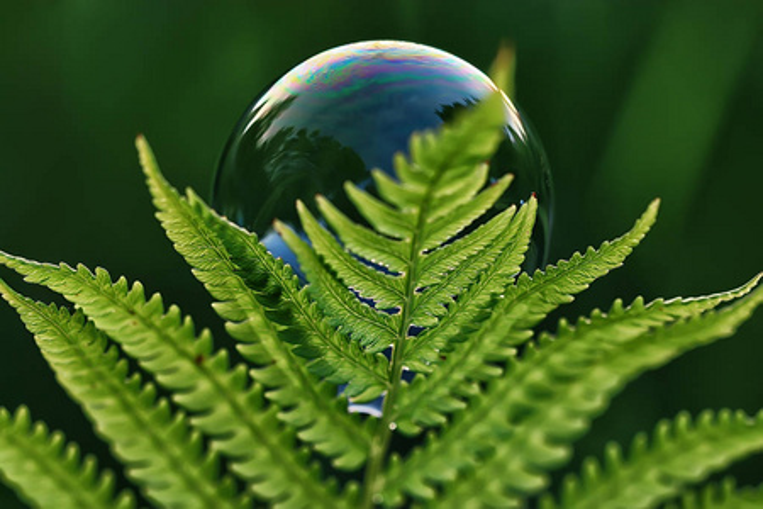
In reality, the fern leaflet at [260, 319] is 1cm wide.
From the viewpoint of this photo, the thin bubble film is 24cm away.
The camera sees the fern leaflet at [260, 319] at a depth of 17cm.
